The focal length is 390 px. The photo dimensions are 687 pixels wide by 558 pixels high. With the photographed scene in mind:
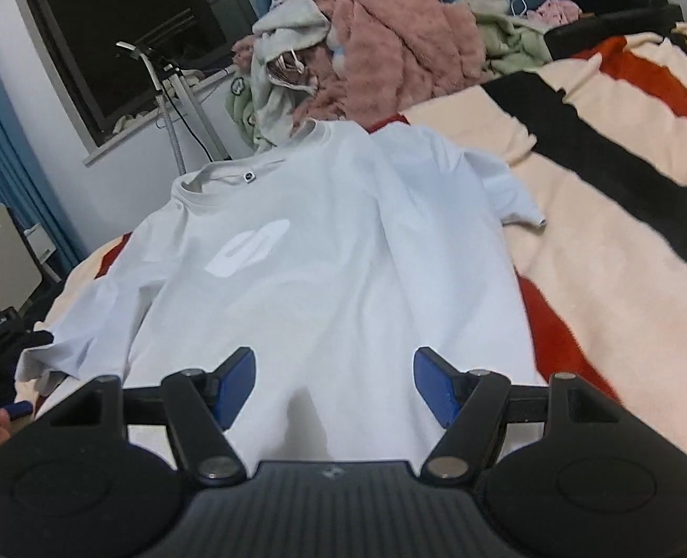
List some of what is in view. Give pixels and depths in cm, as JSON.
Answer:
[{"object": "white T-shirt", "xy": [328, 262], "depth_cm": 31.4}]

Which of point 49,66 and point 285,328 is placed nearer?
point 285,328

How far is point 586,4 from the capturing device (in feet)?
3.622

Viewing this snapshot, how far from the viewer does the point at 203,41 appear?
1.425 m

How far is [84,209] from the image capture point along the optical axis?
1.586m

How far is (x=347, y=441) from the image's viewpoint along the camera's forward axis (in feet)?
0.587

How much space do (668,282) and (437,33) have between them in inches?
38.84

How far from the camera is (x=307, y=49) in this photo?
978 mm

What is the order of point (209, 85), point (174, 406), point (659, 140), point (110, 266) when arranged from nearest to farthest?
point (174, 406) < point (659, 140) < point (110, 266) < point (209, 85)

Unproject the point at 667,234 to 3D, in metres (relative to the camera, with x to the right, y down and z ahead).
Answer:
(0.234, -0.029, 0.207)

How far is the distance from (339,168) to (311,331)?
0.246 metres

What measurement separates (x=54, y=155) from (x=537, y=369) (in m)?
2.039

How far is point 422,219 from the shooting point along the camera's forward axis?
12.18 inches

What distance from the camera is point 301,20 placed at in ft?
3.075

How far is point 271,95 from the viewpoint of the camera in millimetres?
1073

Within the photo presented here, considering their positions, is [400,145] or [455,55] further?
[455,55]

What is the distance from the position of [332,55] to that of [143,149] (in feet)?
3.273

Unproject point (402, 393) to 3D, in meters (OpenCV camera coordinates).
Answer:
(0.031, 0.061, 0.199)
